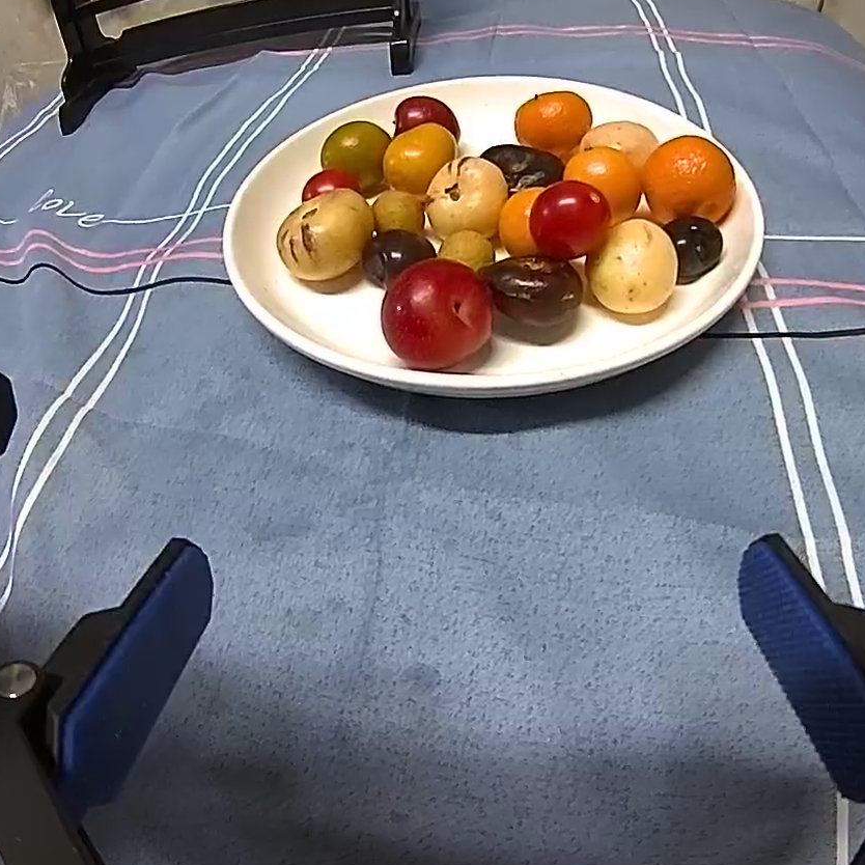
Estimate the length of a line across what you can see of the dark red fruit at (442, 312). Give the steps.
Real span ≈ 4.0 cm
Edge pixels: (382, 323), (491, 305)
Apparent span = √((491 - 382)² + (323 - 305)²) = 110 px
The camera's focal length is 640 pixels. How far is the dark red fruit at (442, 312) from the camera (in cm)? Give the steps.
Depth = focal length × real span / apparent span = 640 × 4.0 / 110 = 23.3 cm
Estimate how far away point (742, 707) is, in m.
0.156
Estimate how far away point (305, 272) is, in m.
0.270
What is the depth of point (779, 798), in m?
0.134
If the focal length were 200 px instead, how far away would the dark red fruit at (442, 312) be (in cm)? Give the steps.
Depth = focal length × real span / apparent span = 200 × 4.0 / 110 = 7.3 cm
